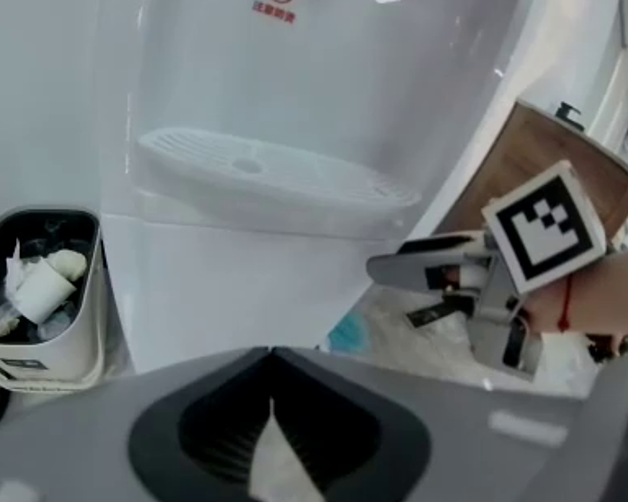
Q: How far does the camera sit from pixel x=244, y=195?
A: 137 mm
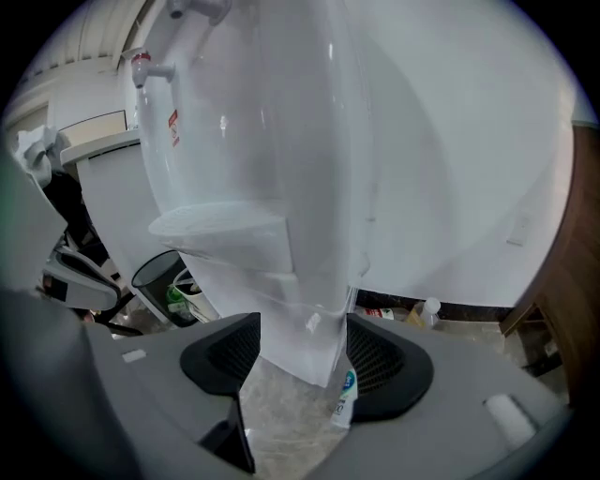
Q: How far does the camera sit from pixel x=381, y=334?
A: 61 mm
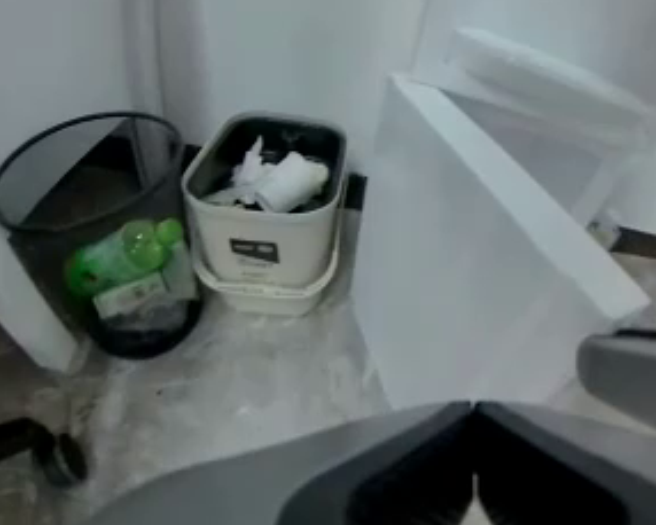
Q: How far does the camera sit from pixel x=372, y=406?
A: 476 mm
